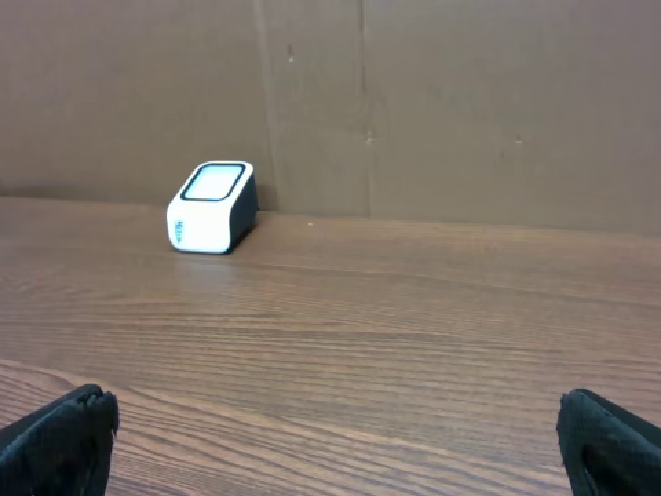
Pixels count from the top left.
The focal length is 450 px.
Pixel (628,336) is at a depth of 37.5 centimeters.
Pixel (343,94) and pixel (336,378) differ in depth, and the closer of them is pixel (336,378).
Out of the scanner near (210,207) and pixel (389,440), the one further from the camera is the scanner near (210,207).
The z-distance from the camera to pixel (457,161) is 57.9 centimeters.
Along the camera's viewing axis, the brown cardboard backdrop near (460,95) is 54.2 centimeters out.
